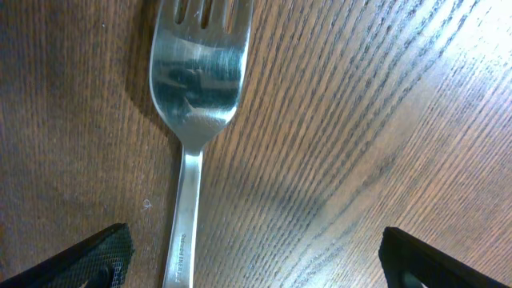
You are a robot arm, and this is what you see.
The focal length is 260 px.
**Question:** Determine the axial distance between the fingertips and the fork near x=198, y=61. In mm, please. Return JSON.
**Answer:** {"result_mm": 14}

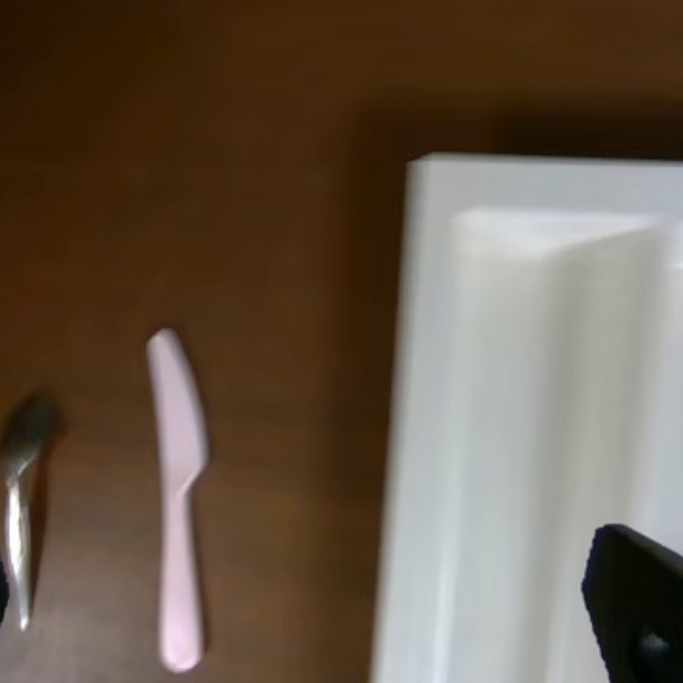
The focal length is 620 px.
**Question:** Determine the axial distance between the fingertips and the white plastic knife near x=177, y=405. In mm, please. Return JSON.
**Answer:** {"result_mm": 201}

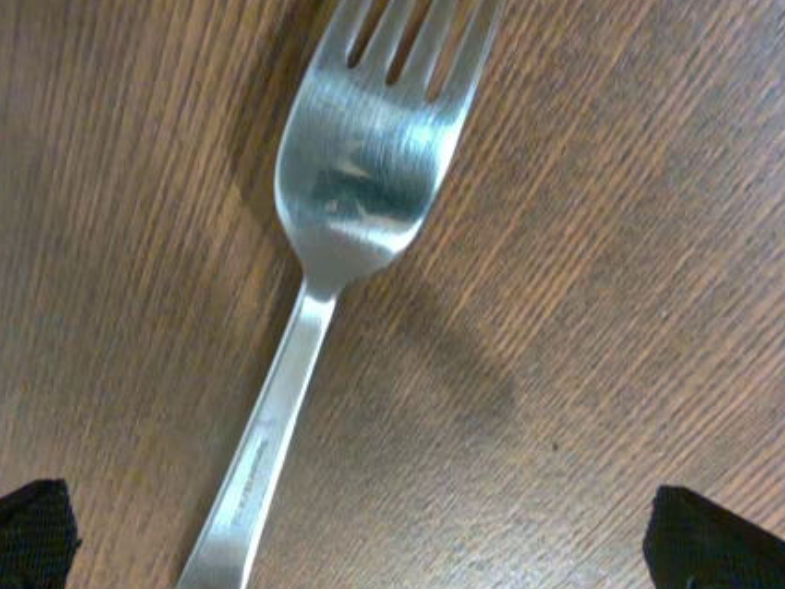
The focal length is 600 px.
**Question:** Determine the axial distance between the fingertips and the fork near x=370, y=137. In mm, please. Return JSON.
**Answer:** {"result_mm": 25}

